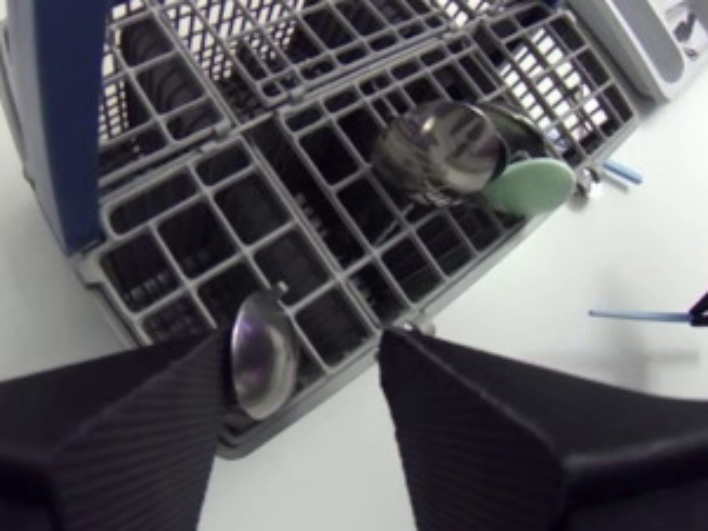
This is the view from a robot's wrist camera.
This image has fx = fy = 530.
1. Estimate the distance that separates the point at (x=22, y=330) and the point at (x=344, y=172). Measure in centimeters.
roughly 17.1 cm
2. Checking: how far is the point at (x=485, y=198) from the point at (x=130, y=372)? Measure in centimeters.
Looks like 12.3 cm.
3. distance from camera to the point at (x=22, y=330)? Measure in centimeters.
It's roughly 21.3 cm from the lens.
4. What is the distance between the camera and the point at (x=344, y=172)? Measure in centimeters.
Somewhere near 15.9 cm.
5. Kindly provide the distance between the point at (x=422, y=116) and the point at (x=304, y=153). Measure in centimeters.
3.5 cm
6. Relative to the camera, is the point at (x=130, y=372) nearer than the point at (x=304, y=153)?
Yes.
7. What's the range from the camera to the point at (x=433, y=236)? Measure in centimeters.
Close to 16.1 cm.
